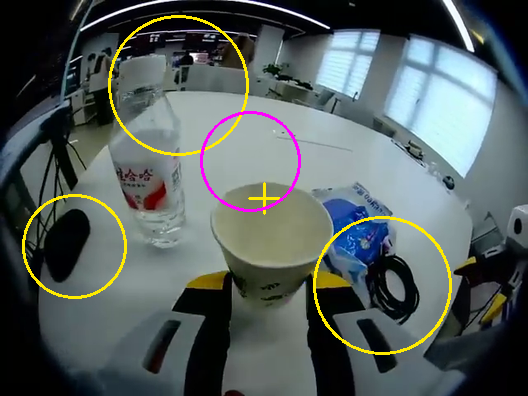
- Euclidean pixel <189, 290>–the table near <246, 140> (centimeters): 35.6
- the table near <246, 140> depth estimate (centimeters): 38.5
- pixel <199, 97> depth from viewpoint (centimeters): 64.8
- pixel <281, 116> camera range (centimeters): 64.6
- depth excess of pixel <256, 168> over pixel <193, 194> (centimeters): 8.3
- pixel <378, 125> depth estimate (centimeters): 194.9
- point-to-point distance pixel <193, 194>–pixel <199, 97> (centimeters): 64.6
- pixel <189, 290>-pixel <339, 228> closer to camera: pixel <189, 290>
